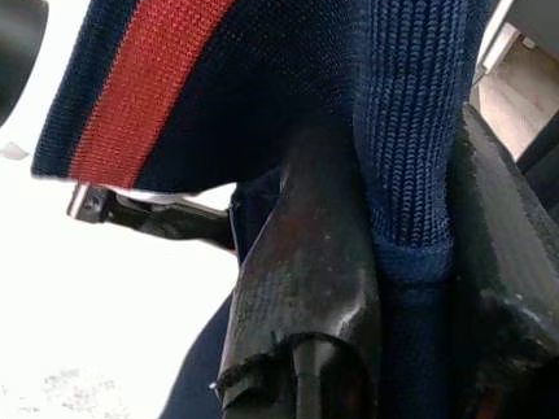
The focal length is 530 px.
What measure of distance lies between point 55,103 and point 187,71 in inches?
0.99

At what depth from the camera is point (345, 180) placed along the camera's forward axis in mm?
65

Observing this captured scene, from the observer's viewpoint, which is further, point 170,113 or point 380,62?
point 170,113

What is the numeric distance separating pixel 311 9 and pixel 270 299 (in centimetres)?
5.3

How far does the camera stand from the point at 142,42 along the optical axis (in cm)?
8.9

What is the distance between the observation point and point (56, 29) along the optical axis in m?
0.207

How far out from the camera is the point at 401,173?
0.059m

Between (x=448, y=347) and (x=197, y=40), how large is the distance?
6.3 cm

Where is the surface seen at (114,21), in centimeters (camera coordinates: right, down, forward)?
(-2.7, -3.1, 8.6)

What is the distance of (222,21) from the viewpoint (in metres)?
0.087

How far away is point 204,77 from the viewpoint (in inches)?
3.78

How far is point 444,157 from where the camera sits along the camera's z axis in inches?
2.36

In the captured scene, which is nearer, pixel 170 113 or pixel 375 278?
pixel 375 278

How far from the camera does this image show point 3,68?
0.650ft

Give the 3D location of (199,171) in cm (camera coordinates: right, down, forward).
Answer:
(-1.8, -0.8, 11.7)

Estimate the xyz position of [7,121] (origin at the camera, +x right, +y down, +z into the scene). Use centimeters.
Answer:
(-10.6, -3.5, 20.9)

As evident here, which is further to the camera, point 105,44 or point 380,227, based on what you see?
point 105,44

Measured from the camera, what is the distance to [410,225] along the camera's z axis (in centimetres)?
6.0

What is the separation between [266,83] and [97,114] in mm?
32
